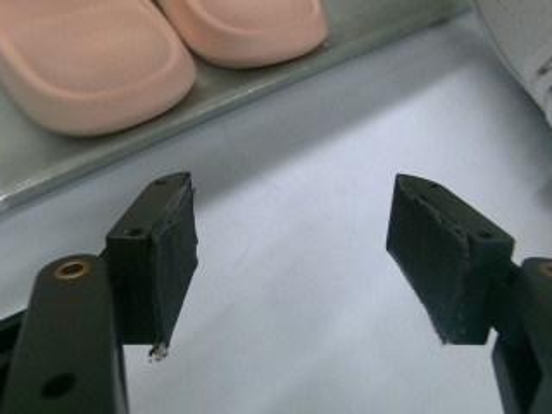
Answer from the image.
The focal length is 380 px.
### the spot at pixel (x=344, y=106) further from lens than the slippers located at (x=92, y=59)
yes

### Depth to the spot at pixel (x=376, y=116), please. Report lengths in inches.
around 8.7 inches

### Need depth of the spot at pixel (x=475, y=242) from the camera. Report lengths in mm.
around 76 millimeters

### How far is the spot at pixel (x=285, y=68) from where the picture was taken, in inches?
around 8.9 inches

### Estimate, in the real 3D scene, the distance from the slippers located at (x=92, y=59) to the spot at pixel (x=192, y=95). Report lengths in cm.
around 5.2 centimeters

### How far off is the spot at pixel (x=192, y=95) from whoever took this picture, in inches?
around 8.1 inches

